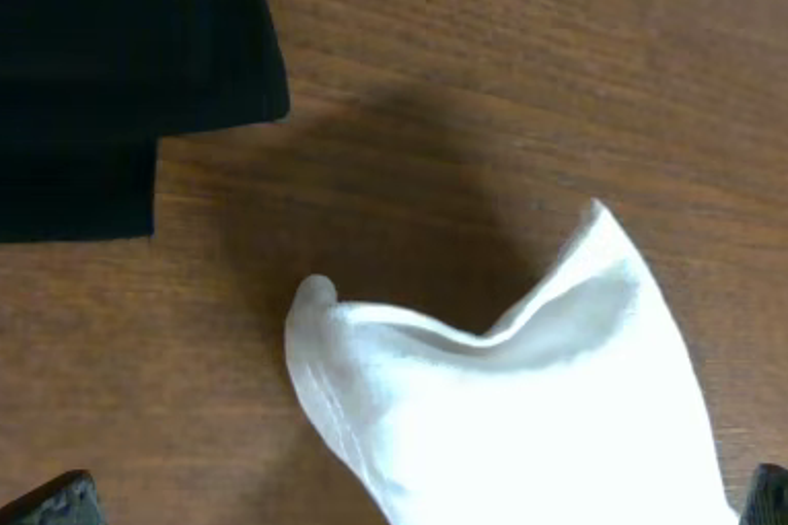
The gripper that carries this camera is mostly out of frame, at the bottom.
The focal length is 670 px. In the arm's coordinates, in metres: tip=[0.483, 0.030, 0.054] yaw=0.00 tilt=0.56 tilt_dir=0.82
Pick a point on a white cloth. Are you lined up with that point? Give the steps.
White cloth: pixel (519, 435)
Spot straight below the gripper: (361, 448)
Error right in the image ~ 0.033 m
Error up in the image ~ -0.001 m
Image right, in the arm's axes = (cos(yaw), sin(yaw)) = (cos(0.00), sin(0.00)) = (1.000, 0.000)
Image up, in the arm's axes = (-sin(yaw), cos(yaw)) = (0.000, 1.000)
Move = error right * image right + error up * image up = 0.033 * (1.000, 0.000) + (-0.001) * (0.000, 1.000) = (0.033, -0.001) m
Target = tip + move = (0.483, 0.030) + (0.033, -0.001) = (0.516, 0.029) m
Distance to move = sqrt(0.033**2 + (-0.001)**2) = 0.033 m
Lined up (within 0.02 m)? 0.033 >= 0.02, so no
